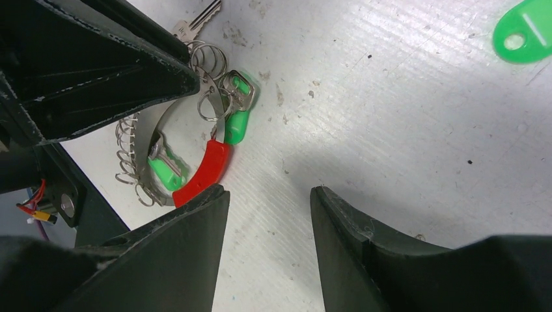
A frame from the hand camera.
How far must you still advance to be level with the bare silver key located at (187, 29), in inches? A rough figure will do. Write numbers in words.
Four inches.
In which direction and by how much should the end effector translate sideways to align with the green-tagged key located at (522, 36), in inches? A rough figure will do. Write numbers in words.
Four inches to the right.
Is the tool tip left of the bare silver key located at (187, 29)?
No.
